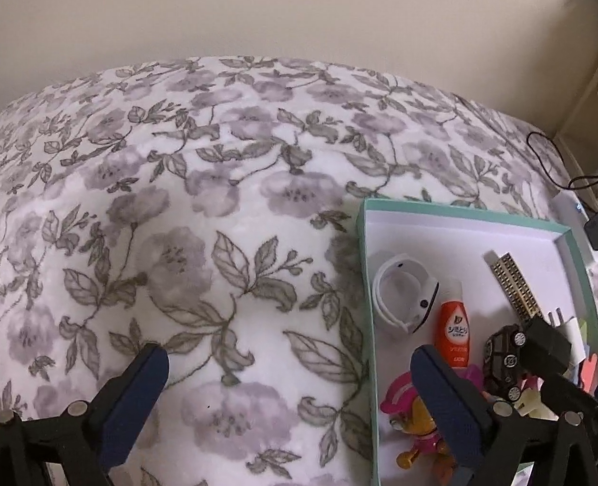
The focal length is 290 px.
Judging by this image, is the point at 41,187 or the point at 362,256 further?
the point at 41,187

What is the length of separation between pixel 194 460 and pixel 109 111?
44.5cm

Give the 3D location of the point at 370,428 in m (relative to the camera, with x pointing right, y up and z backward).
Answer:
(0.051, -0.128, -0.171)

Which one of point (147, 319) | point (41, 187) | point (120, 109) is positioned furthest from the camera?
point (120, 109)

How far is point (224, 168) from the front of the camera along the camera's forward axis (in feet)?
0.911

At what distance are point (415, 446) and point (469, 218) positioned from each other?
0.675ft

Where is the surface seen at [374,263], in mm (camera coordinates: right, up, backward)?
(62, -17, -233)

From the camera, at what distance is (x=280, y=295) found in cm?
21.8

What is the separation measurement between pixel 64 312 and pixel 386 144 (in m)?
0.371

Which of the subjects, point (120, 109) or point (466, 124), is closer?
point (120, 109)

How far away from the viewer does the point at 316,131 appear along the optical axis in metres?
0.309

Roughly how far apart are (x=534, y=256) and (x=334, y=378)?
10.50 inches

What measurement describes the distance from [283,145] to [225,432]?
26.5 centimetres

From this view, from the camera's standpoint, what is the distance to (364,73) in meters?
0.406

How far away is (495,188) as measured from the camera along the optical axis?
0.302 metres

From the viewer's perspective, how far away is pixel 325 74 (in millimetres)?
392

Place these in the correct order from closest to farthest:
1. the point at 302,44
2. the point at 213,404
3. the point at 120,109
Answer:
the point at 213,404 < the point at 120,109 < the point at 302,44

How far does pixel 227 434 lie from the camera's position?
0.162m

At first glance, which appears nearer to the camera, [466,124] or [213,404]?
[213,404]

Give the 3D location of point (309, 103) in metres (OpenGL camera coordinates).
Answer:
(0.015, 0.179, -0.345)

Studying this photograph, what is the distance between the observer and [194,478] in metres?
0.142

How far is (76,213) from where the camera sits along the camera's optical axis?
0.242m

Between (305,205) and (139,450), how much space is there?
24.4 cm
